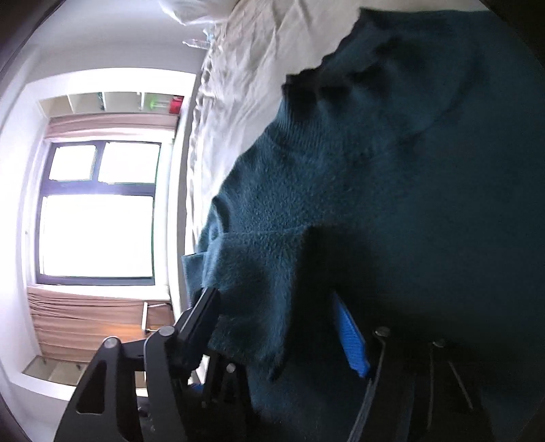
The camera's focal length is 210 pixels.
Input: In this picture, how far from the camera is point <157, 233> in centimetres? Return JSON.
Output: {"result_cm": 190.2}
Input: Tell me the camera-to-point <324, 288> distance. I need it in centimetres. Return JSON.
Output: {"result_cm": 11.8}
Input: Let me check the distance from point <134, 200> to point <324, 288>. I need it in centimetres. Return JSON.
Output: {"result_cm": 227.3}
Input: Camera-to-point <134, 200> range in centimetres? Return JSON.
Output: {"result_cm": 180.4}
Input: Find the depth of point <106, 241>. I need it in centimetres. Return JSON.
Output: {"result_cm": 161.2}
